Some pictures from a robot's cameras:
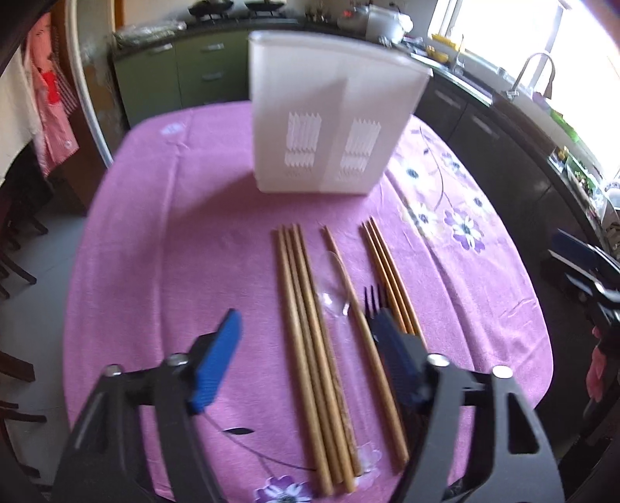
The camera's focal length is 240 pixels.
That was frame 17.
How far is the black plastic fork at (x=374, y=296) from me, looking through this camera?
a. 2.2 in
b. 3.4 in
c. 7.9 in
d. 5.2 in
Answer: c
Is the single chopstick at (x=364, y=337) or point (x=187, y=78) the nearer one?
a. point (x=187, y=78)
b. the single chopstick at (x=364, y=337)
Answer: b
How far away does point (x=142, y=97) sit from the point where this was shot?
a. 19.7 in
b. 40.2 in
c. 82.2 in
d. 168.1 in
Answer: b
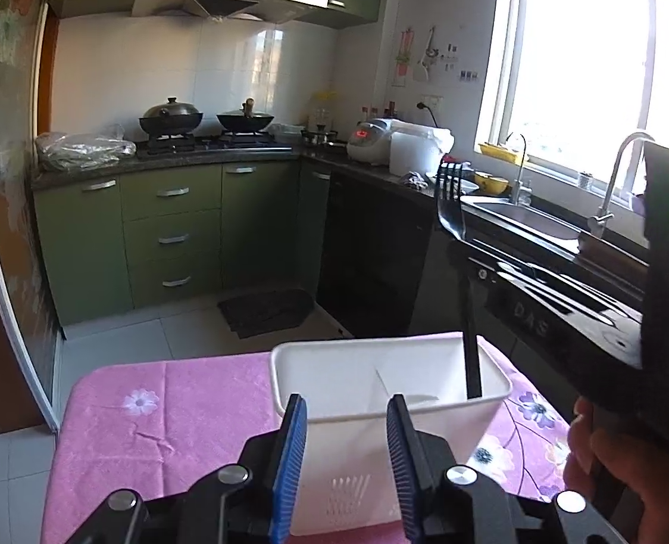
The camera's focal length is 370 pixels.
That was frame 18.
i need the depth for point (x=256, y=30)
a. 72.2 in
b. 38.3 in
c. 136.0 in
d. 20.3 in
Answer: a
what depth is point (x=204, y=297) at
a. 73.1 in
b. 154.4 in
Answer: a
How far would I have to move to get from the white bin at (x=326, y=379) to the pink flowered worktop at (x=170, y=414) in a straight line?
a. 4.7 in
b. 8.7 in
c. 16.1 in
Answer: b
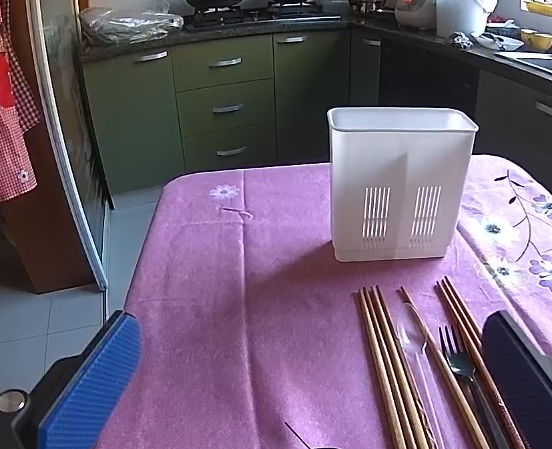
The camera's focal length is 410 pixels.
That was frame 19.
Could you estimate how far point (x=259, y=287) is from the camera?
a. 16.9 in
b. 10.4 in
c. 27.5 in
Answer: a
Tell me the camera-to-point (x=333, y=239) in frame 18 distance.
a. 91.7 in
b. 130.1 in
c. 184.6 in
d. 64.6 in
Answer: d
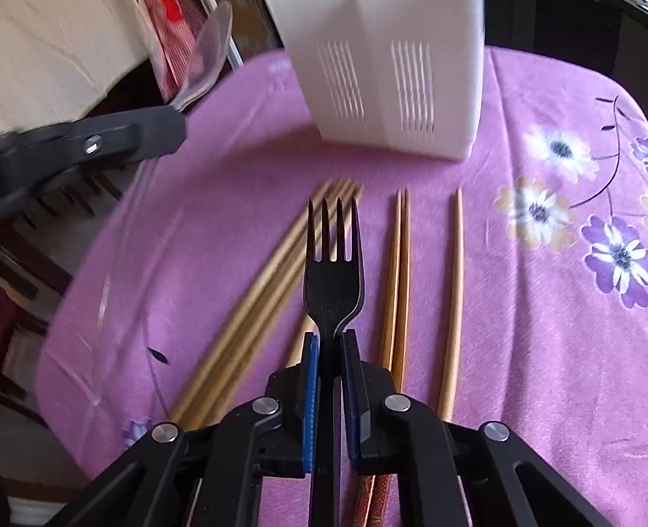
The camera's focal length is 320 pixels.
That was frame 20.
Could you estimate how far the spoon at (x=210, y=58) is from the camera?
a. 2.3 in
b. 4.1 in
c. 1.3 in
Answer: b
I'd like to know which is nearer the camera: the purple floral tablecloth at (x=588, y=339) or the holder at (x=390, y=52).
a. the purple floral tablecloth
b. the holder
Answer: a
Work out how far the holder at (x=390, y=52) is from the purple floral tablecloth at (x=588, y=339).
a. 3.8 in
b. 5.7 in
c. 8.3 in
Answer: c
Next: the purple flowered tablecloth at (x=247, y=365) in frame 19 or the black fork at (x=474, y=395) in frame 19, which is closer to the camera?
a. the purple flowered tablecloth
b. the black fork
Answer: b
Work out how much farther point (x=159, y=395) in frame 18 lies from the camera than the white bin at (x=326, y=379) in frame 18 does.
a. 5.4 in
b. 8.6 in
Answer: a
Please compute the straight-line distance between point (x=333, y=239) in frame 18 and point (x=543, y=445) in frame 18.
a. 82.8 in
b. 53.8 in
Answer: b
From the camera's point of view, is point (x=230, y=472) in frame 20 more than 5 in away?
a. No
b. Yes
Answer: a
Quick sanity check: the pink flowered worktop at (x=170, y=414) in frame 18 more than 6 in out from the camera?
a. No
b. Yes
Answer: b
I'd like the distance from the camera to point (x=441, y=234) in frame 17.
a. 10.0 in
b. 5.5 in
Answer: a
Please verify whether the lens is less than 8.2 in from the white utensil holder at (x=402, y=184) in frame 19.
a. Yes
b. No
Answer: b
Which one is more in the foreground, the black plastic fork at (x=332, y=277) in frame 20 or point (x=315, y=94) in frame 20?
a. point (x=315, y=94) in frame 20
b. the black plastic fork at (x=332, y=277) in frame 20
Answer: b
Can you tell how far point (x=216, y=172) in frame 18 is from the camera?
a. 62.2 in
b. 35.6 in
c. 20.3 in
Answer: a
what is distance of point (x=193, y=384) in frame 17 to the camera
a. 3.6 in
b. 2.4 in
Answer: b
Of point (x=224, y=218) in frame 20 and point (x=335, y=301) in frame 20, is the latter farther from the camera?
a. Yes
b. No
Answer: b
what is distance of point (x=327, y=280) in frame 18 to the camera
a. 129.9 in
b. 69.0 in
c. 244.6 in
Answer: b
